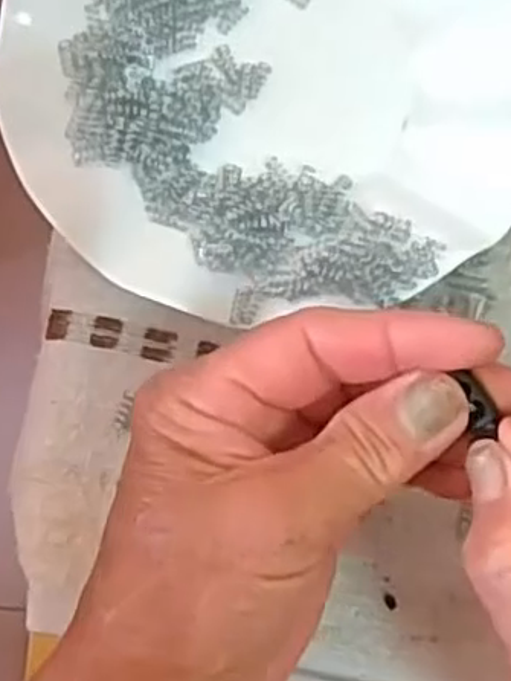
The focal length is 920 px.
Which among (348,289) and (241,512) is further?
(348,289)

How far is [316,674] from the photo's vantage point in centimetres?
30.2

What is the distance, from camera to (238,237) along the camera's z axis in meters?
0.30

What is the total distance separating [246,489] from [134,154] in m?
0.14

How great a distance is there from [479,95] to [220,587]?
201mm

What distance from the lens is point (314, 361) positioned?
0.24 meters

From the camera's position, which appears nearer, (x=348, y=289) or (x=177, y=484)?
(x=177, y=484)

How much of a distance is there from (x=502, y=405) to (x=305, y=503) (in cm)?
5.7

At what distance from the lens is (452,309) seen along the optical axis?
0.32m

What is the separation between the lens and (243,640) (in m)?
0.22

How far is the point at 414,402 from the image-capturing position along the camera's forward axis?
0.767 feet

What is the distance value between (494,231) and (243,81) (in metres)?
0.10

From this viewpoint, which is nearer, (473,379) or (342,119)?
(473,379)

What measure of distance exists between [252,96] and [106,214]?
7.1 centimetres

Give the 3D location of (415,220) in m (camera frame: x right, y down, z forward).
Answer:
(0.053, -0.040, 0.309)

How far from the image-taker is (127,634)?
220mm

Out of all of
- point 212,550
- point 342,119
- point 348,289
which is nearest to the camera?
point 212,550

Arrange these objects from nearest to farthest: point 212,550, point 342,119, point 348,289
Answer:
point 212,550, point 348,289, point 342,119

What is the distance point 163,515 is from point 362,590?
0.342ft

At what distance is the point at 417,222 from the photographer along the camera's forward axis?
1.012 ft

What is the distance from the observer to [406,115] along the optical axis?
332mm

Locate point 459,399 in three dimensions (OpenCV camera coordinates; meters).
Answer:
(0.049, 0.014, 0.228)

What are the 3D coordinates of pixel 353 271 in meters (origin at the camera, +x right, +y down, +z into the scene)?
(0.031, -0.022, 0.299)
